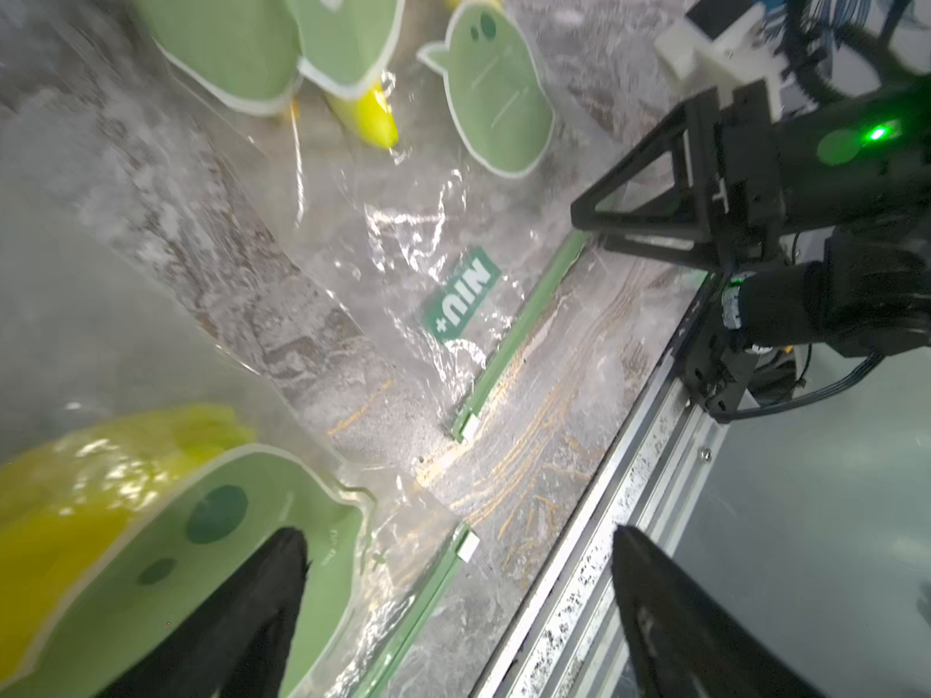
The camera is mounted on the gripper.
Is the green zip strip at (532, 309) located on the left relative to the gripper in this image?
No

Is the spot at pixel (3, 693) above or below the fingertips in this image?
Below

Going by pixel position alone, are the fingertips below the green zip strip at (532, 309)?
Yes

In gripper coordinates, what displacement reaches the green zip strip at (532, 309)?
Right: 0.051 metres, down: 0.024 metres, forward: 0.190 metres

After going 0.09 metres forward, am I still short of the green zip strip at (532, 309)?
Yes

